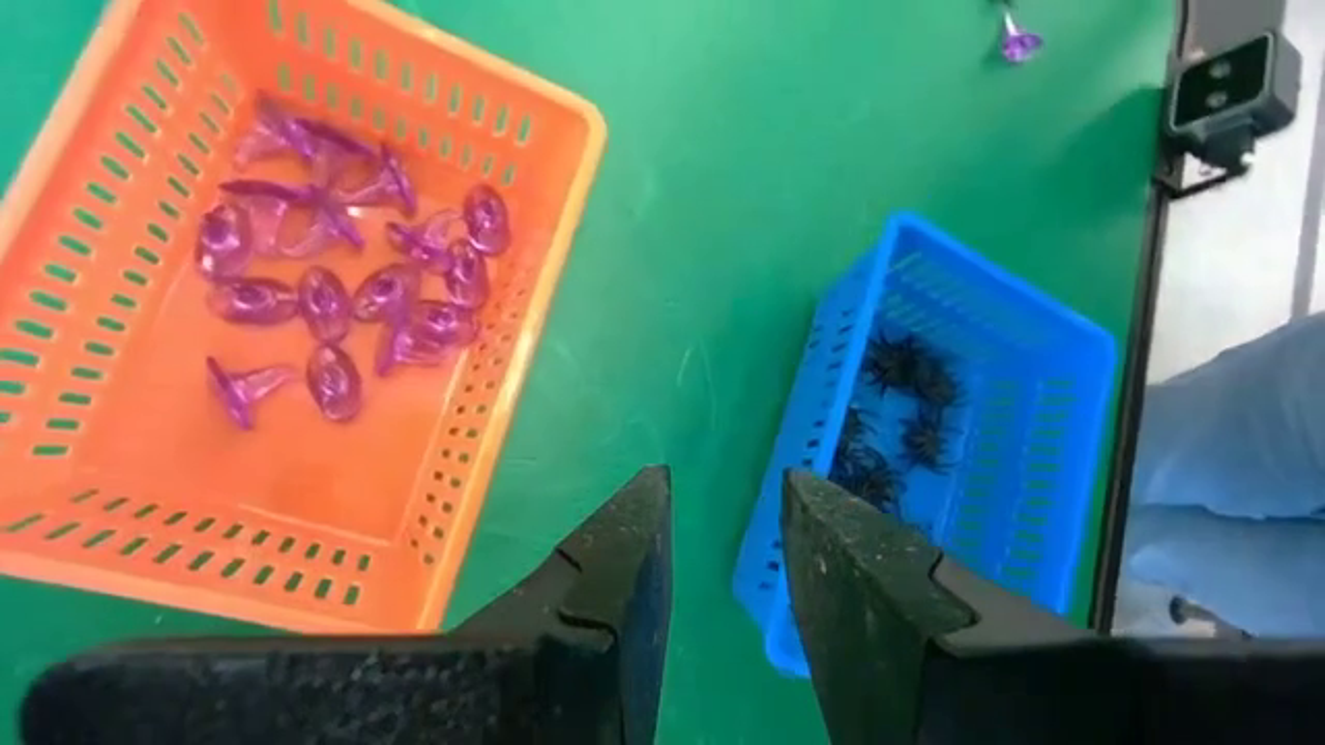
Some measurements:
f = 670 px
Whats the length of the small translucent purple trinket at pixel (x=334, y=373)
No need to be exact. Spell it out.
Two centimetres
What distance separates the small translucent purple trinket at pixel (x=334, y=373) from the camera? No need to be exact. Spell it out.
Twenty-one centimetres
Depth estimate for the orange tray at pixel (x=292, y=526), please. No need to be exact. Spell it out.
Twenty centimetres
